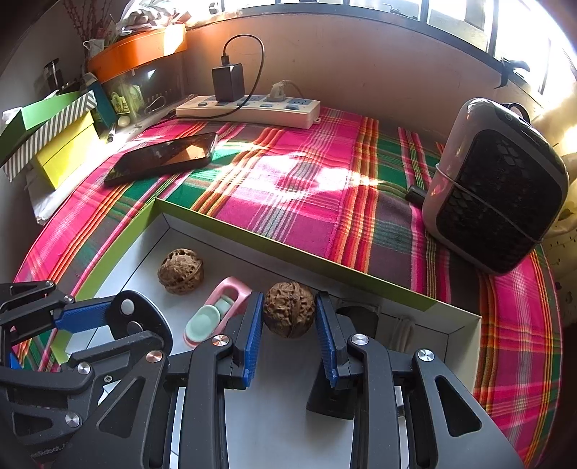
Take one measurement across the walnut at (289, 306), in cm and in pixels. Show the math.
Actual size ≈ 2.9 cm
Edges: (285, 337), (293, 281)
Size in the image = √((293 − 285)² + (337 − 281)²) = 57 px
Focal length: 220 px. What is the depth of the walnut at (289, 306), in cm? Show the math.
Depth = focal length × actual size / size in the image = 220 × 2.9 / 57 = 11.2 cm
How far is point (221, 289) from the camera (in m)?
0.119
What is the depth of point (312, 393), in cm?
9.8
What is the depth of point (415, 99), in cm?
28.9
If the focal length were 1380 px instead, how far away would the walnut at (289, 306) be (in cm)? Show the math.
Depth = focal length × actual size / size in the image = 1380 × 2.9 / 57 = 70.2 cm
